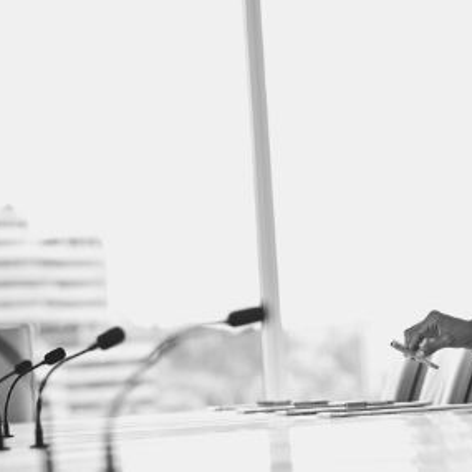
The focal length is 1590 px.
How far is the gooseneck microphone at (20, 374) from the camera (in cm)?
329.1
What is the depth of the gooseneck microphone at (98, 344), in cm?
274.4
